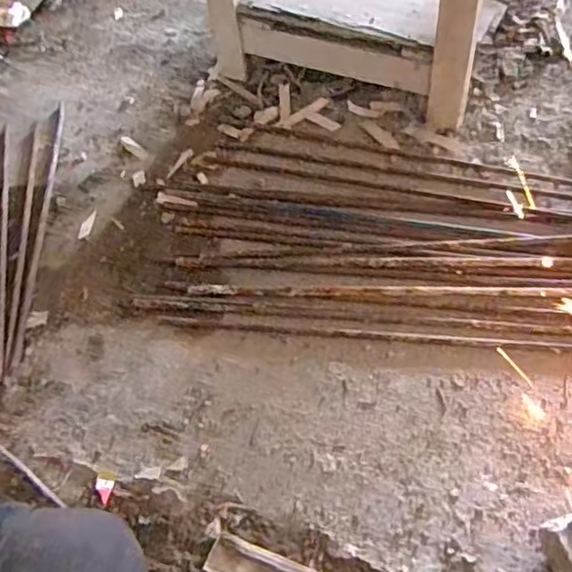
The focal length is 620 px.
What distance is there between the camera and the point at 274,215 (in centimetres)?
92.0

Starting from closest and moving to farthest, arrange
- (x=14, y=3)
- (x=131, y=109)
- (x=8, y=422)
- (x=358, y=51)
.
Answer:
(x=8, y=422), (x=358, y=51), (x=131, y=109), (x=14, y=3)

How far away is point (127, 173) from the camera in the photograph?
1034mm

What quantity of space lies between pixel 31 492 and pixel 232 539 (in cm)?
24.1

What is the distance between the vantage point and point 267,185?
3.170 feet

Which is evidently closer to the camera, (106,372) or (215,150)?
(106,372)

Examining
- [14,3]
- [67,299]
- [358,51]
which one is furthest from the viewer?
[14,3]

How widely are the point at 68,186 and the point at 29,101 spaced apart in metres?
0.274

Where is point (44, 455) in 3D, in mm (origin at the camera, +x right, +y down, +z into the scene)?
(-286, 200, 751)

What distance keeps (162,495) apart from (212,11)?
779 mm

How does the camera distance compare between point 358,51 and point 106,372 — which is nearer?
point 106,372

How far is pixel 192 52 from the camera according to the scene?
1221mm

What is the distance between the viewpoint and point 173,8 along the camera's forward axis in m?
1.327

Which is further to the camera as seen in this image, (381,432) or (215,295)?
(215,295)

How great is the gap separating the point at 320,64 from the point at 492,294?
50.9 centimetres

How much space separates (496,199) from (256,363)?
427mm

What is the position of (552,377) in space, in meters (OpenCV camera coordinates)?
(0.319, 0.108, 0.732)

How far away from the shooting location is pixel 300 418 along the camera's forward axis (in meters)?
0.738

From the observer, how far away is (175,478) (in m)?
0.710

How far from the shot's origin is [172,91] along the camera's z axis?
1.147 m

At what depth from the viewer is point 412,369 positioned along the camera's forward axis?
75.7 cm

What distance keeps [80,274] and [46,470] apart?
288 mm

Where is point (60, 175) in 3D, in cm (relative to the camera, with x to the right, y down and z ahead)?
(-37.6, -18.6, 104.1)
